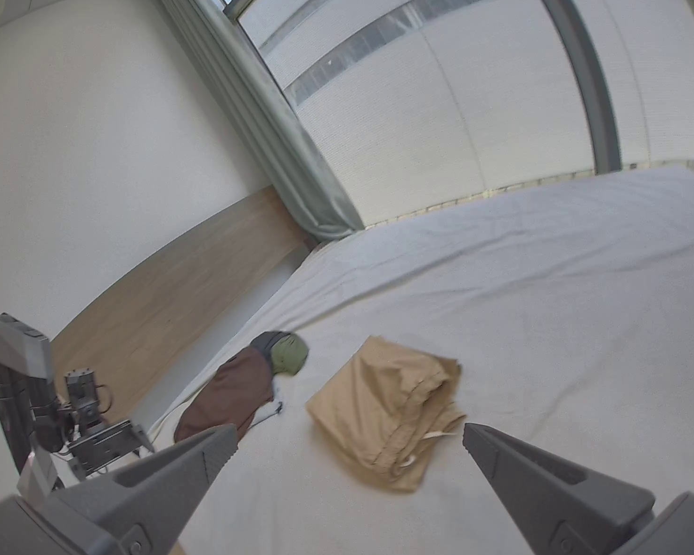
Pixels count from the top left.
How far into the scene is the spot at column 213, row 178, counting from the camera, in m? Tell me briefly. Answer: The range from the camera to the spot at column 213, row 178 is 1.159m.
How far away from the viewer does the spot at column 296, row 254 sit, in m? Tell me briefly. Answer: The range from the camera to the spot at column 296, row 254 is 1.470m.
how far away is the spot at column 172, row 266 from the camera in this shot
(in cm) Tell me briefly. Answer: Along the camera's viewing axis, the spot at column 172, row 266 is 90.8cm out.
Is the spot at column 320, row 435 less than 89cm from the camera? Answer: yes
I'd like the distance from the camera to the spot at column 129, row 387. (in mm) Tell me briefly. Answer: The spot at column 129, row 387 is at a depth of 659mm.
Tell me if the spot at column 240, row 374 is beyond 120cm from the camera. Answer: no
